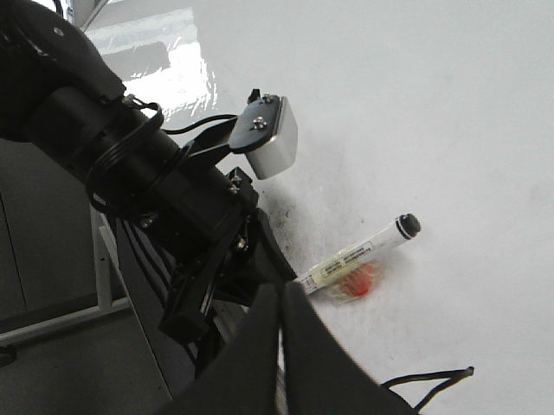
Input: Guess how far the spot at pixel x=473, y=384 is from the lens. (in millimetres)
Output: 241 millimetres
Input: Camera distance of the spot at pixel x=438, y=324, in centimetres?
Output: 26.2 centimetres
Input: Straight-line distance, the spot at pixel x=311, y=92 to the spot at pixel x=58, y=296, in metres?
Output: 1.111 metres
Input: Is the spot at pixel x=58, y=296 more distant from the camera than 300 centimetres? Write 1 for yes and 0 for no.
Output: 0
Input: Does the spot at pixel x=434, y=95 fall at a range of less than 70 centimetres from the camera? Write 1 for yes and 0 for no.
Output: 1
